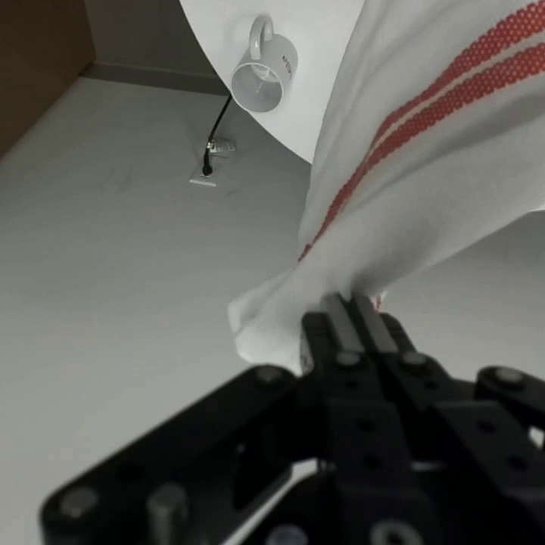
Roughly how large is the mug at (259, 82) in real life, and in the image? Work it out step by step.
Physical span ≈ 12.0 cm
Endpoints: (248, 111), (279, 34)
Apparent span = sqrt((279 - 248)^2 + (111 - 34)^2) = 83 px
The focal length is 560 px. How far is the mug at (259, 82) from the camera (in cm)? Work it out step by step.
Depth = focal length * physical span / apparent span = 560 * 12.0 / 83 = 81.0 cm
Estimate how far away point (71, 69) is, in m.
1.761
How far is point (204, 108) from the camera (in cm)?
167.7
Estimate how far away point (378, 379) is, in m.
0.126
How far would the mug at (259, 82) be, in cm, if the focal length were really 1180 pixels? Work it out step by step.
Depth = focal length * physical span / apparent span = 1180 * 12.0 / 83 = 170.6 cm
